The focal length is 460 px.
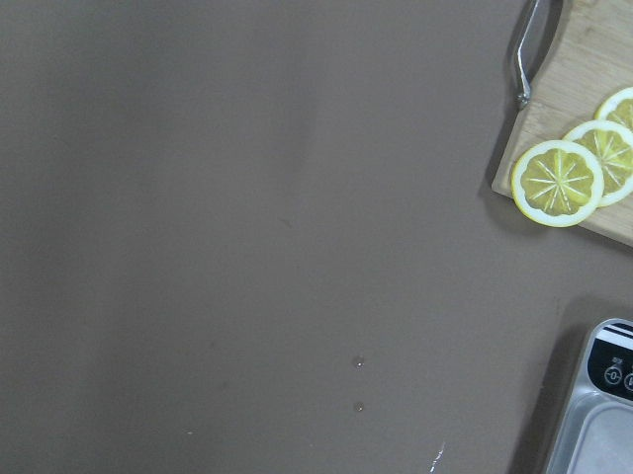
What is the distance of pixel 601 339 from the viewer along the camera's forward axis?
1.020 feet

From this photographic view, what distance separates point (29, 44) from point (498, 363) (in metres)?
0.407

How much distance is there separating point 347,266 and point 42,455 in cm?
25.5

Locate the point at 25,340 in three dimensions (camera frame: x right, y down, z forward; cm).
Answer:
(-20.7, 7.1, 32.5)

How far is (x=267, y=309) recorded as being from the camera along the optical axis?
12.93 inches

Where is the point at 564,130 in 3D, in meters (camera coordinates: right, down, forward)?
(0.169, -0.075, 0.314)

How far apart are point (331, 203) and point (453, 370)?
0.148 m

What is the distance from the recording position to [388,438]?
1.081 ft

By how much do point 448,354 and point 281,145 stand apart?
0.192m

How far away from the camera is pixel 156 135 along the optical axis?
0.328m

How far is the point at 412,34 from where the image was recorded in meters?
0.331

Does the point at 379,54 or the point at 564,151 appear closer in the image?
the point at 564,151

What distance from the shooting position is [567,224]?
0.309 meters

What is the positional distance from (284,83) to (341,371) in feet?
0.691

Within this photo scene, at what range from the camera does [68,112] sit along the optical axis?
327 mm

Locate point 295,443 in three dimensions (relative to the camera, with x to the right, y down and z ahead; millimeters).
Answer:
(-16, 146, 328)

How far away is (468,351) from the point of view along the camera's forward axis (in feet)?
1.085

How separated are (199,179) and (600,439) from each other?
1.048ft

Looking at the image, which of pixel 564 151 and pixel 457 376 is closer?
pixel 564 151

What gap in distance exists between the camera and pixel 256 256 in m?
0.328
